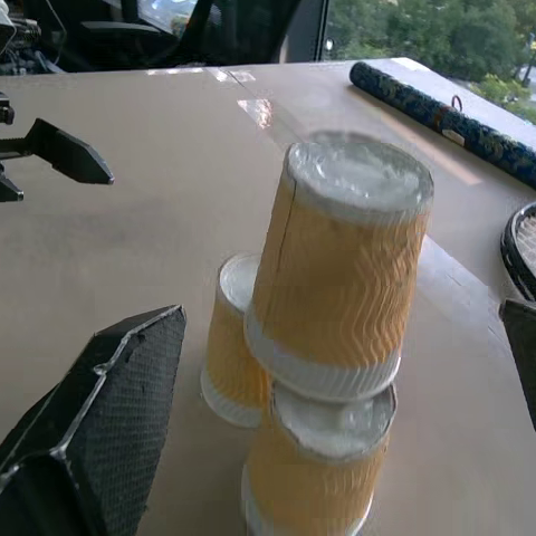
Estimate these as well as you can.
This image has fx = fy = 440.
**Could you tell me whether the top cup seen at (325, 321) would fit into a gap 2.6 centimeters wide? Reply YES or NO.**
NO.

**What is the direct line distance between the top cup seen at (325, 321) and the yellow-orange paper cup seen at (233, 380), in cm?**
About 11.6 centimeters, straight-line.

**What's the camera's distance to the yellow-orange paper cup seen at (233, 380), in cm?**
Roughly 24.4 centimeters.

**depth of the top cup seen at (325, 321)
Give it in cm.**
Depth: 14.7 centimeters.

